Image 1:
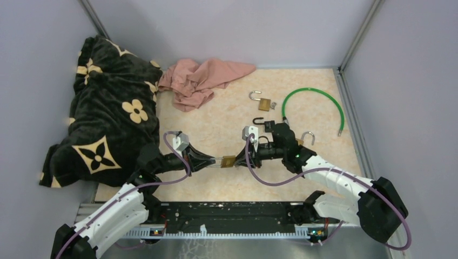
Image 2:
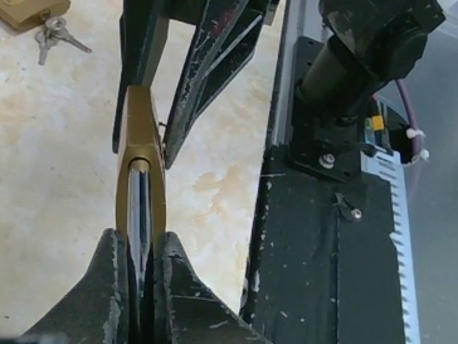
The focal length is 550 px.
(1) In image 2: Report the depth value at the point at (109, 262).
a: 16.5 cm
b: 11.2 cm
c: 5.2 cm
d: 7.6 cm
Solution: b
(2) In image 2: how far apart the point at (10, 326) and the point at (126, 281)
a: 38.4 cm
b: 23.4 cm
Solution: b
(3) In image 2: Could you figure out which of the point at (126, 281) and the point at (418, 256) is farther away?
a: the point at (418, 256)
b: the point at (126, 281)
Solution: a
